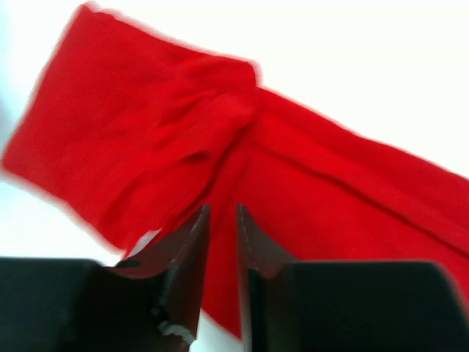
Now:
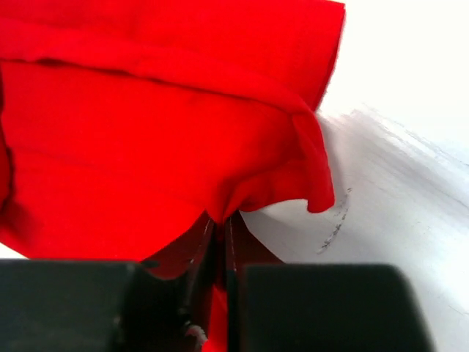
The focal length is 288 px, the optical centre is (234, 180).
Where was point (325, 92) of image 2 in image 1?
out of view
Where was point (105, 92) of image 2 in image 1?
[356, 207]
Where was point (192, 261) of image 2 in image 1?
on the gripper
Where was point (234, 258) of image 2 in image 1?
on the gripper
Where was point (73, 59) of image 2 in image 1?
[349, 180]
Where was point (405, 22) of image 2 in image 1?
out of view
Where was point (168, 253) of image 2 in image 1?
on the gripper
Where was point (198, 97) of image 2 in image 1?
[431, 238]
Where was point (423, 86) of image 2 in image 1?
out of view
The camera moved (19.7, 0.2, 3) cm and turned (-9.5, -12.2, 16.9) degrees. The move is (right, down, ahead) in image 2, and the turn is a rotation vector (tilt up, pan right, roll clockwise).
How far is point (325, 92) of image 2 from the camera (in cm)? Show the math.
Match in image 1: out of view, so can't triangulate
Estimated depth ~ 12.4 cm
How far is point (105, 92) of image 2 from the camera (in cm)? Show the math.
Match in image 1: (356, 207)
Lens distortion: small
With the camera's turn undone = (356, 207) rotated by (9.5, 12.2, -16.9) degrees = (433, 108)
Disparity in x = 433 - 105 = 328 px
Pixels from centre = 433 - 234 = 199 px
Depth = (focal length * move right - pixels from centre * move ahead) / disparity = (288 * 19.7 - 199 * 3) / 328 = (5673.6 - 597) / 328 = 5076.6 / 328 = 15.5 cm
